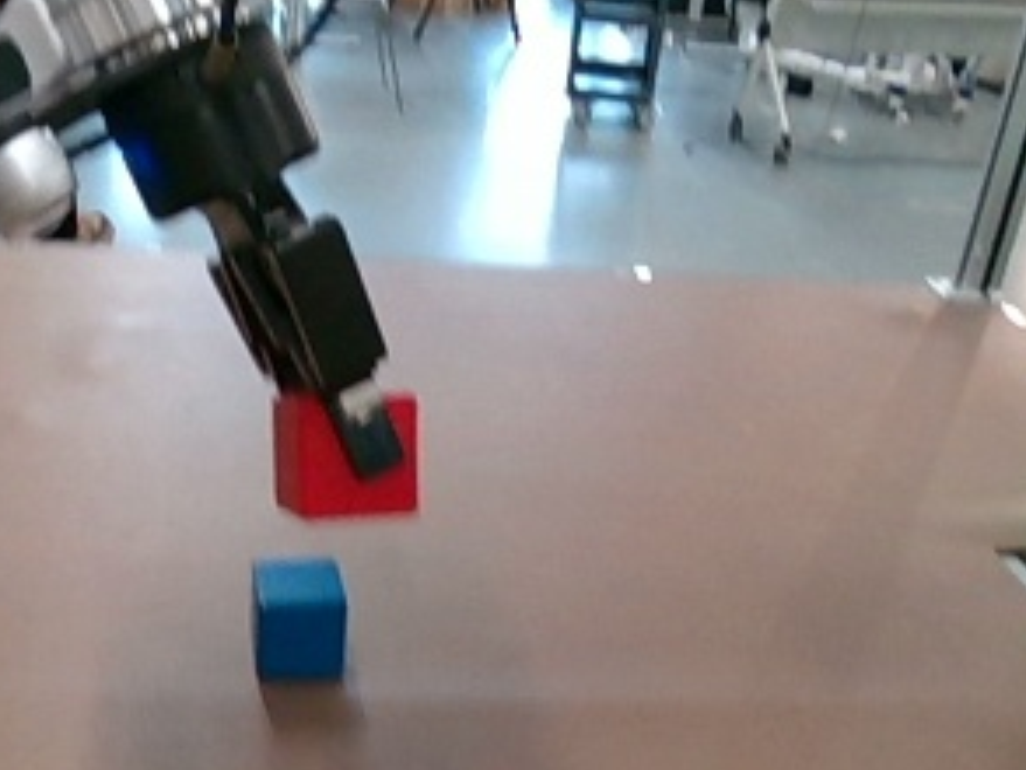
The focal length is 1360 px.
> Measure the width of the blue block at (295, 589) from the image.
5.1 cm
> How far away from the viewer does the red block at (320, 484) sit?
61.8 cm
